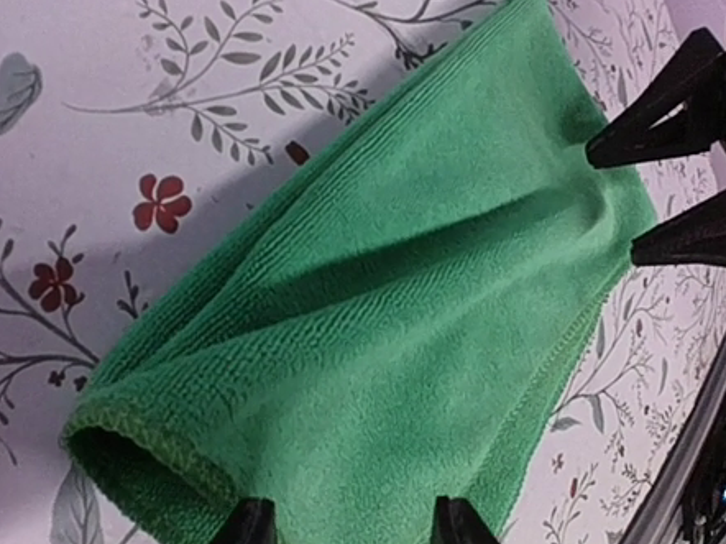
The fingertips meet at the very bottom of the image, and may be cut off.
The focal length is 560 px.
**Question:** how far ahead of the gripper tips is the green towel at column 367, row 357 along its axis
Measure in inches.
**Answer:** 2.0 in

